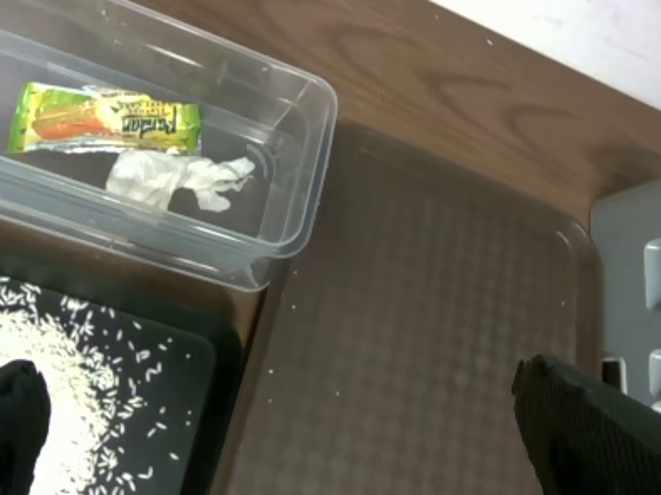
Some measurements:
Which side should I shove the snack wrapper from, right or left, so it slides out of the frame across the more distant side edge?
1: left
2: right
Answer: 1: left
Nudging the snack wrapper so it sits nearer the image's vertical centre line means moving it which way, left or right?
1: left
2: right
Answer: 2: right
